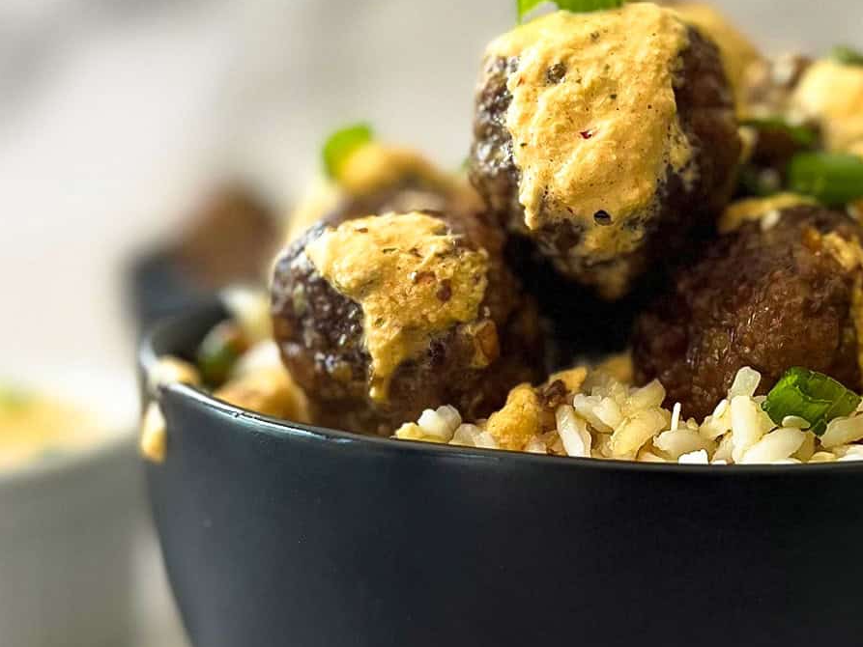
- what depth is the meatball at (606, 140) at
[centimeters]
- 36.0 cm
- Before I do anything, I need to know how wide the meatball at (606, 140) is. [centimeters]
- 3.4 cm
